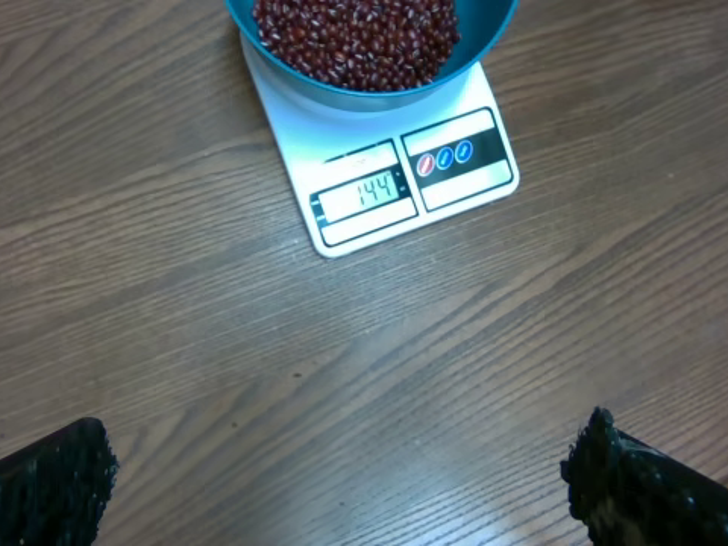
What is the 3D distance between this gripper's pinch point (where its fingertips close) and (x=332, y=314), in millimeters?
247

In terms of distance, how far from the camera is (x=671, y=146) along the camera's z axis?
1.242 ft

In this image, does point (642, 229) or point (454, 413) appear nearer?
point (454, 413)

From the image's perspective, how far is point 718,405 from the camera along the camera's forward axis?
0.364 m

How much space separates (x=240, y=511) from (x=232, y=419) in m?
0.061

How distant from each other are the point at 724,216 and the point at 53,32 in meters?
0.510

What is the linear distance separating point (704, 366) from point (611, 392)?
7.5 cm

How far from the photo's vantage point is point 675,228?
0.373m

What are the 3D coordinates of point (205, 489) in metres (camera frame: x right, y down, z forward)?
(-0.105, 0.144, 0.322)

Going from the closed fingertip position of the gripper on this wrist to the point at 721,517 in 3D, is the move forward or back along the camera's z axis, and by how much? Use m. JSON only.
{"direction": "back", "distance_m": 0.032}

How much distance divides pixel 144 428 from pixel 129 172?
175 millimetres

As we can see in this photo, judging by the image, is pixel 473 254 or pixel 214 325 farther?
pixel 473 254

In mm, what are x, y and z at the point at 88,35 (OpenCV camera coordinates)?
(-195, -168, 342)

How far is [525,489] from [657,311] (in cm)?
16.2

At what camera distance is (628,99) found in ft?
1.242

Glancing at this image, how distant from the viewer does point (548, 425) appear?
350mm

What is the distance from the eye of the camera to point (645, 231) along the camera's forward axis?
14.58 inches

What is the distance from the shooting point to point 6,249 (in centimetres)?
32.3

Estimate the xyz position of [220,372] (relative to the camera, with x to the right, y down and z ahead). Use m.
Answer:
(-0.097, 0.067, 0.330)

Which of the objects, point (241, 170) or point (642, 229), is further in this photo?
point (642, 229)

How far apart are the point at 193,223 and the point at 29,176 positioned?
0.116 metres

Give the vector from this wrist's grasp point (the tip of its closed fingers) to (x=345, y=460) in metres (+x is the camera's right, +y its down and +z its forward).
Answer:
(-0.010, 0.093, 0.238)

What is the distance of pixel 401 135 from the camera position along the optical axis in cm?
33.6

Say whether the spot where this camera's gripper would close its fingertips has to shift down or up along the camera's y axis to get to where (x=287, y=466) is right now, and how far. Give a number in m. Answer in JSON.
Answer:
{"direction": "down", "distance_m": 0.096}

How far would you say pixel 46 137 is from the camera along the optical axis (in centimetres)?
33.2
